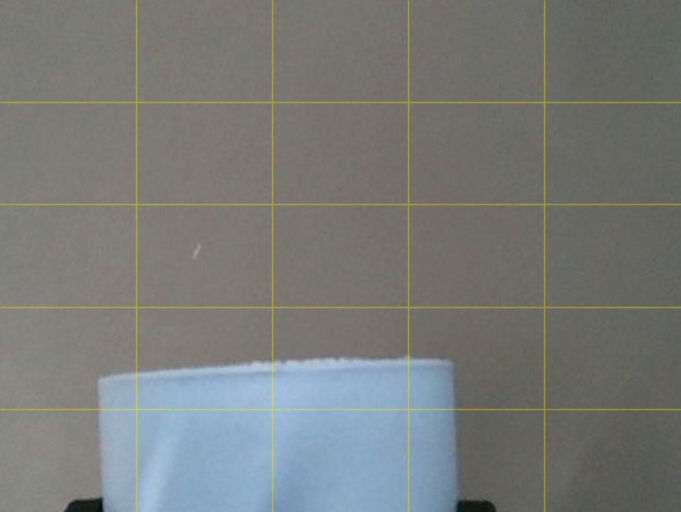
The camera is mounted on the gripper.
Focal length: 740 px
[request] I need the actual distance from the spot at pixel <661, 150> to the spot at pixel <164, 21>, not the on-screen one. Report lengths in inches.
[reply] 14.5 in
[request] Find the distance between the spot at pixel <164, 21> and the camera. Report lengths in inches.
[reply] 19.8 in
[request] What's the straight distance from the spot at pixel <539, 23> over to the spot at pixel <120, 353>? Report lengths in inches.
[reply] 15.4 in
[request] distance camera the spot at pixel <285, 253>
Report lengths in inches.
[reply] 21.6 in
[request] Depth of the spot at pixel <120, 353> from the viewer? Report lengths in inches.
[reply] 22.1 in
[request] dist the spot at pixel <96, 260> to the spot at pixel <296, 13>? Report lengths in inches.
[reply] 9.1 in
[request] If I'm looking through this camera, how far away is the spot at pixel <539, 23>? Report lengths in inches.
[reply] 20.5 in
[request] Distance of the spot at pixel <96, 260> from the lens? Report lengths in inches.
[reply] 21.3 in
